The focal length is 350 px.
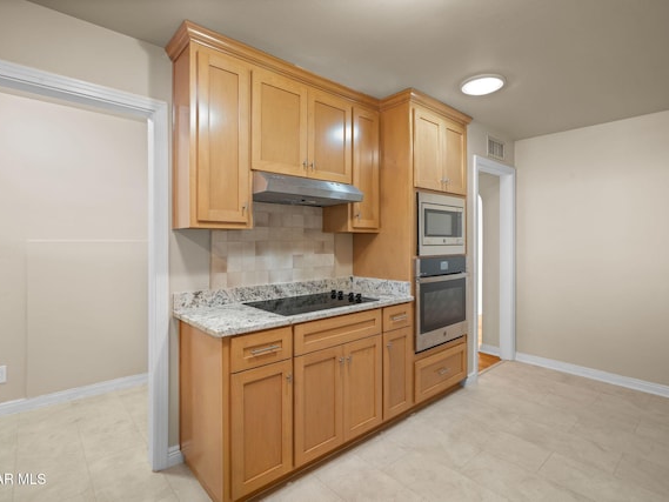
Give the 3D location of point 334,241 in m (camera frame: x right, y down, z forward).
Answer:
(0.00, -0.08, 2.97)

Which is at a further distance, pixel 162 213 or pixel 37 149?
pixel 37 149

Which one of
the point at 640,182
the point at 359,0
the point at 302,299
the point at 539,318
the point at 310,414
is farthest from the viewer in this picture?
the point at 539,318

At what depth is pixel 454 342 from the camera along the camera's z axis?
308 cm

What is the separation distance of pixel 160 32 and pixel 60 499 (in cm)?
251

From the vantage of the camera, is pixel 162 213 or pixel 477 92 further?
pixel 477 92

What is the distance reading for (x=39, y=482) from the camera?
6.45 ft

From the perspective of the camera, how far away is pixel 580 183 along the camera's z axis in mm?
3519

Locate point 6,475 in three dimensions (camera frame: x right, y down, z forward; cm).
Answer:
(-186, 127, 203)

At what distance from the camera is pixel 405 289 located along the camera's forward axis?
8.89ft

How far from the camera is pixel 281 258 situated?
2627mm

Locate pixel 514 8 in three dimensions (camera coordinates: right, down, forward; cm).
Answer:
(90, -121, 175)

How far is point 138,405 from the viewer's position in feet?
9.58

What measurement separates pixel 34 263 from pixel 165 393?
5.97 ft

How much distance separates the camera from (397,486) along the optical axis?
6.32 ft

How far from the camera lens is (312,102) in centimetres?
238

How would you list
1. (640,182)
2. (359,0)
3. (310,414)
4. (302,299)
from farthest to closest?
(640,182)
(302,299)
(310,414)
(359,0)

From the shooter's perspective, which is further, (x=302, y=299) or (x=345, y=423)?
(x=302, y=299)

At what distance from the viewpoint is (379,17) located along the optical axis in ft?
5.97

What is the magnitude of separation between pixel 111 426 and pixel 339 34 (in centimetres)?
304

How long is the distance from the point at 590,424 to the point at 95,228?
437cm

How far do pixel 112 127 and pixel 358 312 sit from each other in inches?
114

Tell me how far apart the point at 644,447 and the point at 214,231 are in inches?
124
